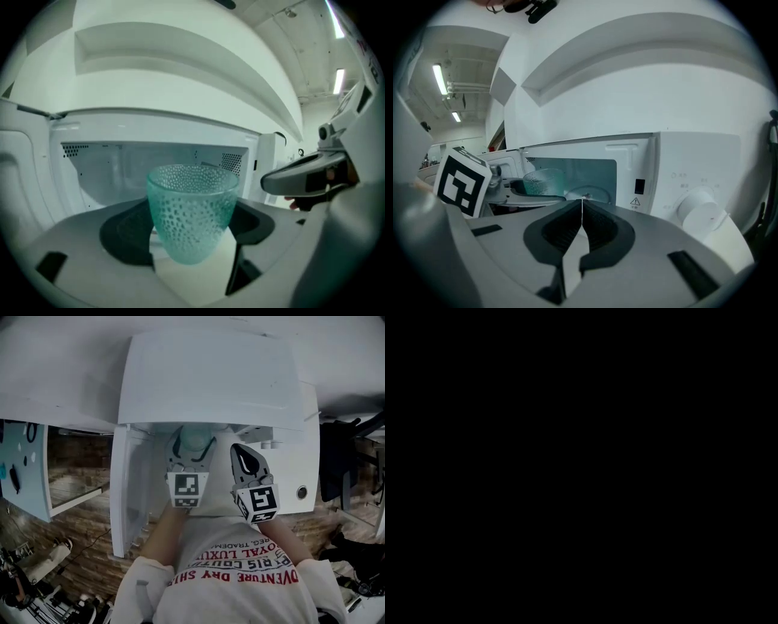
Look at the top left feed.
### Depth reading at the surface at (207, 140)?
11.4 cm.

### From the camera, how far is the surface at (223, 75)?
46.6 cm.

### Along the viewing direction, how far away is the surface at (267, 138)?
15.3 cm.

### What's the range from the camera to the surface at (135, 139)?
8.1 cm.

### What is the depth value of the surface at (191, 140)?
10.5 cm.

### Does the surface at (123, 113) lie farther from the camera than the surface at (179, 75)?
No.

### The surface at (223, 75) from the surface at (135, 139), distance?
68.0 cm.

